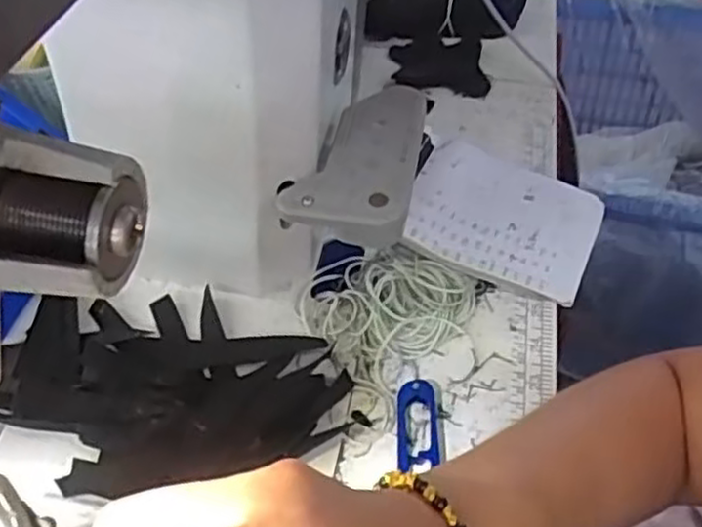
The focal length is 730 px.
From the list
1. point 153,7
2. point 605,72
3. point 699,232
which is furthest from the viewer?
point 605,72

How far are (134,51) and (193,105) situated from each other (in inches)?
1.47

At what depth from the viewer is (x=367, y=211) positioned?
1.256 feet

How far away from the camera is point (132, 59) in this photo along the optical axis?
34.1 cm

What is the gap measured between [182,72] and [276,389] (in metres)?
0.175

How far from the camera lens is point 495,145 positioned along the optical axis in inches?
21.02

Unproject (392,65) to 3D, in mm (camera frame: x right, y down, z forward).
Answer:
(35, -168, 611)

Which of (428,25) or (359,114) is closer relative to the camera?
(359,114)

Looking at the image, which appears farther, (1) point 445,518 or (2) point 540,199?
(2) point 540,199

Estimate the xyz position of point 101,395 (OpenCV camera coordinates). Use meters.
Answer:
(-0.132, 0.070, 0.389)

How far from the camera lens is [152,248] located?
439 mm

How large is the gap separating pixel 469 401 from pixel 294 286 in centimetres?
13.2

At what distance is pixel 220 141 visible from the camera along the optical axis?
14.68 inches

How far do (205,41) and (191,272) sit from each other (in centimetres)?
16.7

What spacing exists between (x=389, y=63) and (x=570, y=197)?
209 mm

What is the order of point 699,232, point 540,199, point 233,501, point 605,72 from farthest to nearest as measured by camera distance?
point 605,72, point 699,232, point 540,199, point 233,501

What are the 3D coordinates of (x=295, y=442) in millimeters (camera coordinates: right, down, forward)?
(-29, 93, 380)

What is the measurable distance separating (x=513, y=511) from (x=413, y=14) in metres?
0.479

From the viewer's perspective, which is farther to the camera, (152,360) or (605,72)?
(605,72)

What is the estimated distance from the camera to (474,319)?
0.444 m

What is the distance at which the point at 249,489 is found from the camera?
0.205m

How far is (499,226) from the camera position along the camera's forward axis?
48.2 cm

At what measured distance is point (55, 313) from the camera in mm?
435
